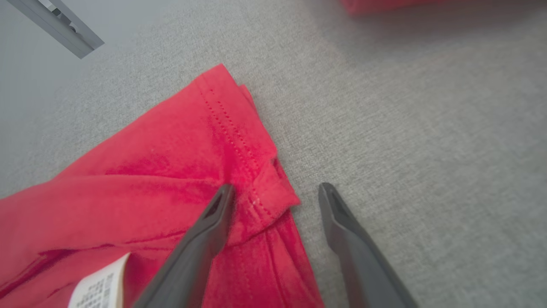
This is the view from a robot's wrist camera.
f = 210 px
- In terms of distance to the camera, which is greater: the point at (108, 57) or the point at (349, 103)?
- The farther one is the point at (108, 57).
- Taking depth into account, what's the distance between the point at (108, 57) and the point at (349, 103) in m?
- It's about 0.238 meters.
- Estimate how far the point at (233, 251) lies from the point at (401, 228) in the physical scene. (in m)
- Somewhere around 0.069 meters.
- From this vantage point, how far off is the point at (401, 228) in m?
- 0.081 meters or so.
- What's the depth of the point at (443, 142) in this frame in m?
- Approximately 0.088 meters.
